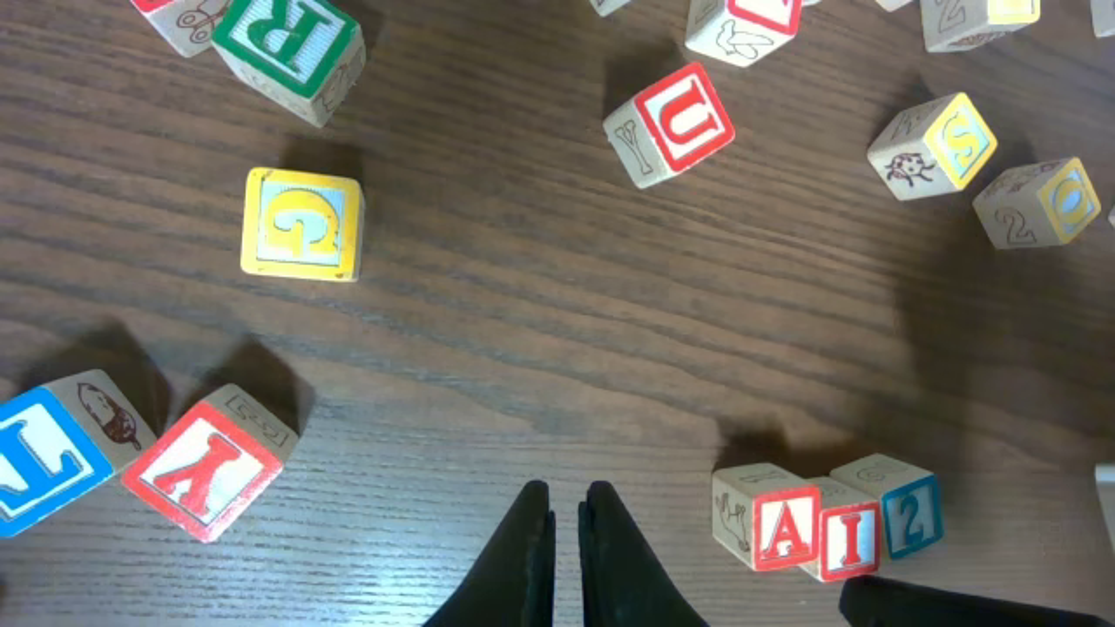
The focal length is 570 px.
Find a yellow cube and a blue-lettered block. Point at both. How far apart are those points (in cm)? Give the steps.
Yellow cube: at (304, 208), depth: about 16.1 cm
Blue-lettered block: at (896, 481), depth: about 23.4 cm
Difference across the image: about 23.5 cm
Depth difference = 23.4 - 16.1 = 7.3 cm
Total distance = sqrt(difference across the image^2 + depth difference^2) = sqrt(23.5^2 + 7.3^2) = 24.6 cm
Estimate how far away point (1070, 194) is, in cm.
24.7
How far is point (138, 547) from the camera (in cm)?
18.0
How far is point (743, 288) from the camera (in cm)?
23.7
